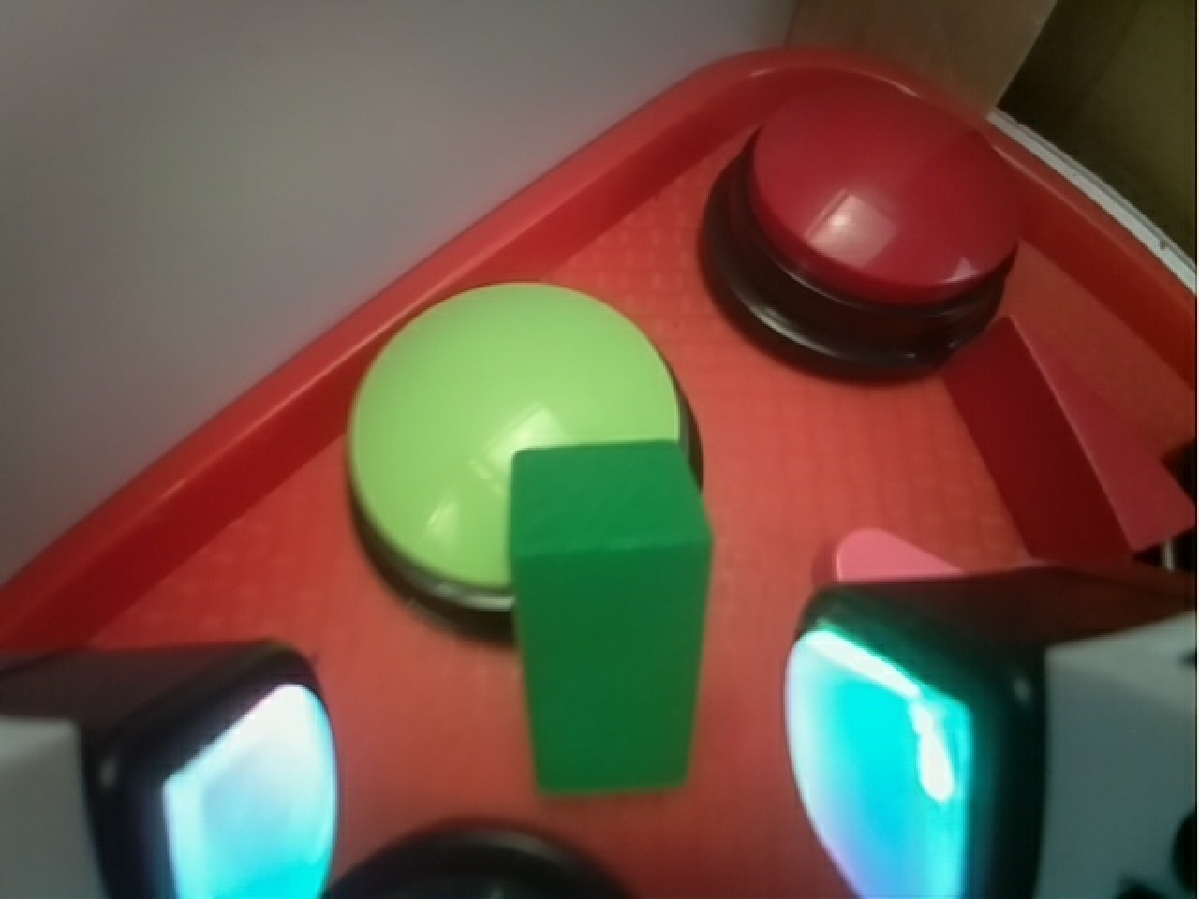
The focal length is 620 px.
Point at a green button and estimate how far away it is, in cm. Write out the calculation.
Location: (506, 369)
Endpoints: (373, 529), (620, 317)
Apparent size = sqrt((620 - 373)^2 + (529 - 317)^2) = 326 px
Physical size ≈ 7.1 cm
Depth = focal length * physical size / apparent size = 620 * 7.1 / 326 = 13.5 cm
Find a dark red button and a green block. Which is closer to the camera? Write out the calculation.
Dark red button: at (881, 195), depth ≈ 15.3 cm
Green block: at (609, 538), depth ≈ 9.0 cm
Compare the depths: 9.0 < 15.3
Closer to the camera: green block
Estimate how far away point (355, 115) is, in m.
0.133
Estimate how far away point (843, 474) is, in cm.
16.1
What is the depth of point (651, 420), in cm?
13.1
